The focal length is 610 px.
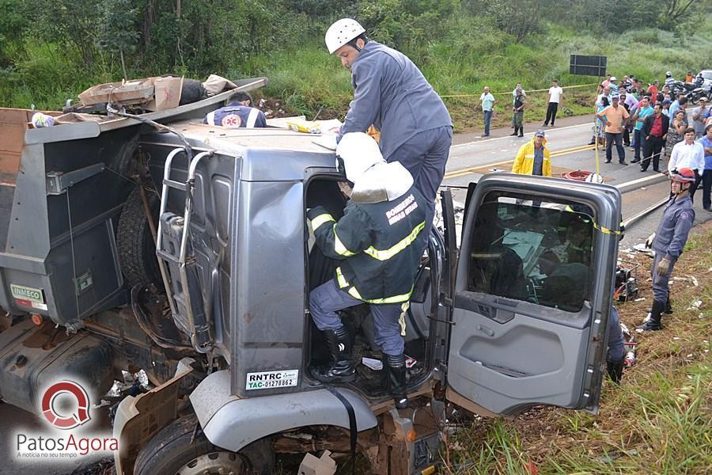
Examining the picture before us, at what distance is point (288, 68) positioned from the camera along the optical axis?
63.3 feet

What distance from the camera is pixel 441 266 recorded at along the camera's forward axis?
137 inches

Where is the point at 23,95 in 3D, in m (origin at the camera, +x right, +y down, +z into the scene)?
(-7.53, -3.21, 13.70)

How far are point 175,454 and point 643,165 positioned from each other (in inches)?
579

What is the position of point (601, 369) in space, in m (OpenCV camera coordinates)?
(1.27, 0.68, 3.12)

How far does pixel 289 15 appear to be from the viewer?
2267 centimetres

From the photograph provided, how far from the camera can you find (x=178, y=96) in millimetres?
4547

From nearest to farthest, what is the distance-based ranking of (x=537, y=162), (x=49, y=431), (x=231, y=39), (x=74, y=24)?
(x=49, y=431) < (x=537, y=162) < (x=74, y=24) < (x=231, y=39)

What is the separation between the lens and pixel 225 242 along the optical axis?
295cm

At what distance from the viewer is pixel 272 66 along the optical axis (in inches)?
762

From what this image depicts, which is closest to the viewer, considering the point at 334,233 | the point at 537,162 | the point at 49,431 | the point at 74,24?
the point at 334,233

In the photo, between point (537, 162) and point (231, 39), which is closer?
point (537, 162)

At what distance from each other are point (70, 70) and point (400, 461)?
15.0 meters

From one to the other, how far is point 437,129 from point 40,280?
2507 millimetres

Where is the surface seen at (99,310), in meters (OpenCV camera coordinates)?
(-1.67, 0.48, 3.94)

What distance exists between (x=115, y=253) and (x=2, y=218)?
700mm

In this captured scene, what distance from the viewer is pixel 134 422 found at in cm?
304

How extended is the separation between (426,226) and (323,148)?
713mm

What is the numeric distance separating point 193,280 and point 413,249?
3.69ft

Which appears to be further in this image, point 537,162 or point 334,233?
point 537,162

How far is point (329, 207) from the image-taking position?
352cm

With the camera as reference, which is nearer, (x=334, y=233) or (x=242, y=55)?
(x=334, y=233)

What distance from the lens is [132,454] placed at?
3162 millimetres
